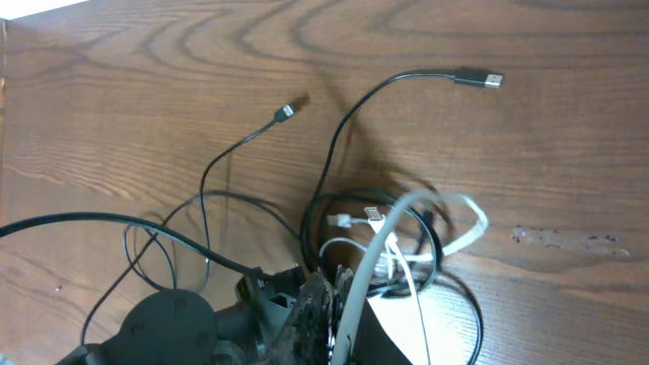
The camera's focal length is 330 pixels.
Depth reading at point [470, 33]? Answer in inches. No need to be exact. Tell me briefly.
Around 12 in.
So which is further, point [575, 28] or point [112, 111]? Tell me briefly.
Probably point [112, 111].
Estimate the distance that separates point [470, 33] and point [451, 200]. Answer in inches. No need to be exact. Tell me briefly.
Around 6 in.
Estimate the camera's range to point [576, 315]. Answer in inches. No need to be exact. Answer in a sentence.
That's 11 in.
Depth of point [412, 47] from the viewer? Answer in inches. No need to be exact. Answer in a sentence.
Point [412, 47] sits about 13 in away.
What's the length of the vector from point [112, 111] to point [576, 315]? Answer in inches. No need to be exact. Tell me briefly.
Roughly 28 in in a straight line.
What's the straight distance from point [428, 339] over to point [575, 28]? Answer in inches. No need to be exact. Tell me briefly.
Roughly 12 in in a straight line.
Give me the depth of point [428, 339]. Answer in inches. No need to be exact. Tell me briefly.
About 13 in.
